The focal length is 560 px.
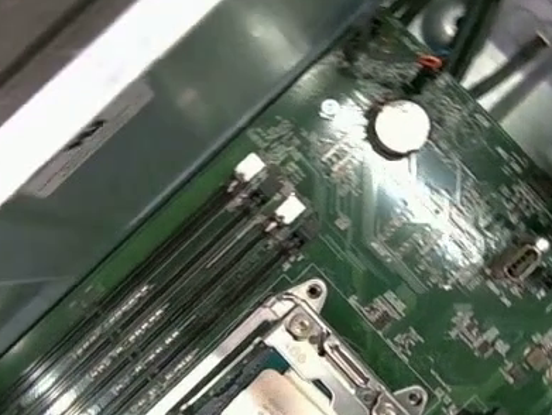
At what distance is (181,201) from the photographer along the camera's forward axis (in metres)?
0.209

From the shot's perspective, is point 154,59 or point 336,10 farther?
point 336,10

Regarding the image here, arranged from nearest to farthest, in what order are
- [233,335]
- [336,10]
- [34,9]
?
[34,9], [336,10], [233,335]

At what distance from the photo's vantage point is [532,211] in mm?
223

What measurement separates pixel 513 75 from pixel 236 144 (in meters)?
0.121

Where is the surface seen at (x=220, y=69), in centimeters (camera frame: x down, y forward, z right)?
(-3.2, 13.3, -1.3)

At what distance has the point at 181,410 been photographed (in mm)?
200

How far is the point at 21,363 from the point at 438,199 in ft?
0.558

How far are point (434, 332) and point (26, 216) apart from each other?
0.161 metres

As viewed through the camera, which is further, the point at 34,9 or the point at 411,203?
the point at 411,203

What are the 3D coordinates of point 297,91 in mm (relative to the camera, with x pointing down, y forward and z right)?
(-44, 219, 8)

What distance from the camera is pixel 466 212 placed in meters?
0.221

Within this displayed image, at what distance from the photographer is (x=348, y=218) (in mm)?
216

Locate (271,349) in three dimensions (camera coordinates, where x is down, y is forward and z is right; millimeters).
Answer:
(53, 204, -2)

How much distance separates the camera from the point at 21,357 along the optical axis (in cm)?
19.9

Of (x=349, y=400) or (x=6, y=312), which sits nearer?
(x=6, y=312)

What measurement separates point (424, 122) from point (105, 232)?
12.4cm

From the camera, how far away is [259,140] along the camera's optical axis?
21.6 cm

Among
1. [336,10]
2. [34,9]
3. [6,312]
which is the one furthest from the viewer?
[336,10]

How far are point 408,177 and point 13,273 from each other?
0.147 metres

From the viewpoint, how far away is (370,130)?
22.0 centimetres

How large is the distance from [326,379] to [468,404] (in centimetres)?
5.7

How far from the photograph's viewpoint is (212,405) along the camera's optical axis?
0.201m
